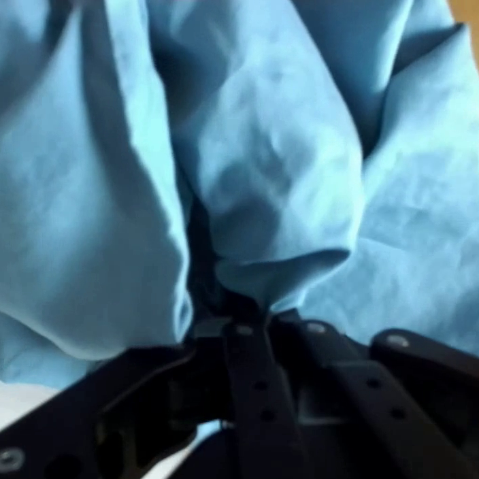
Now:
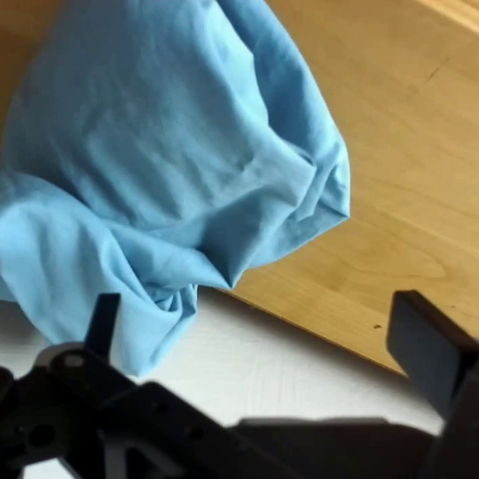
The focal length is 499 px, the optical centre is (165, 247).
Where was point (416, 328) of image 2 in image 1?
on the gripper
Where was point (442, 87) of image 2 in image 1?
out of view
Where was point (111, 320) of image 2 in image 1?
on the gripper
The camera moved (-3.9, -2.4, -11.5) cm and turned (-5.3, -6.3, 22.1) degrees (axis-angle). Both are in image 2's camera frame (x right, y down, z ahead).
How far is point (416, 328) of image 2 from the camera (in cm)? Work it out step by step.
Match in image 1: it moves with the camera, so can't triangulate
Depth ~ 14.3 cm
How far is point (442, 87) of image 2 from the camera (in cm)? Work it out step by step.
Match in image 1: out of view, so can't triangulate
Depth ~ 25.4 cm
